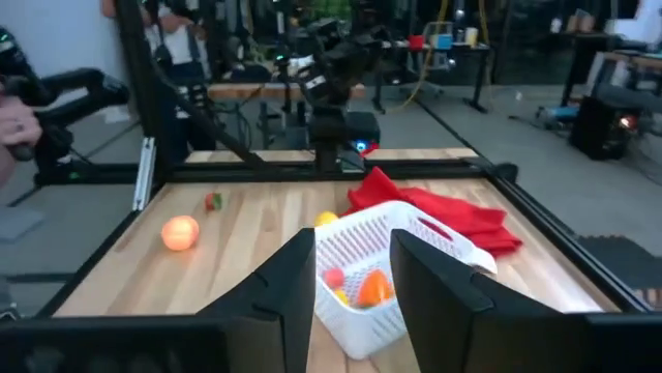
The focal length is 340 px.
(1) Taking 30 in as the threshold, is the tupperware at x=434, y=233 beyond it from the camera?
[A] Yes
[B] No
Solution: [B]
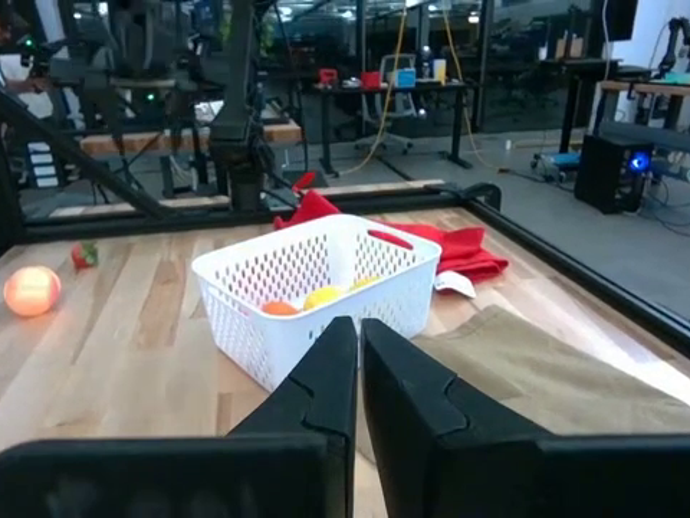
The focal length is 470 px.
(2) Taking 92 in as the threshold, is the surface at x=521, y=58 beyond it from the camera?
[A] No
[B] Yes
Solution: [B]
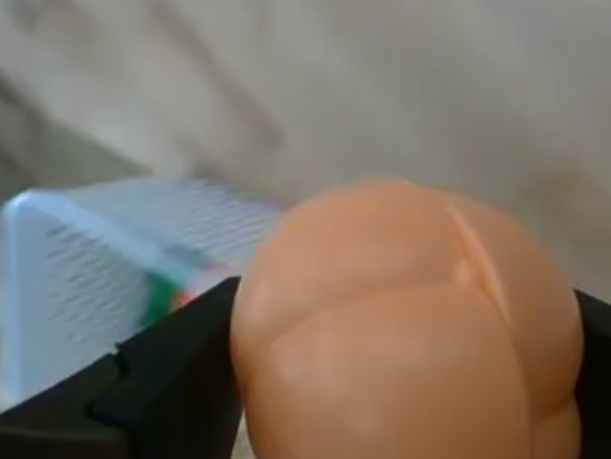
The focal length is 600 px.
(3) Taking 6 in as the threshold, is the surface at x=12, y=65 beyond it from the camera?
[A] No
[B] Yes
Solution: [B]
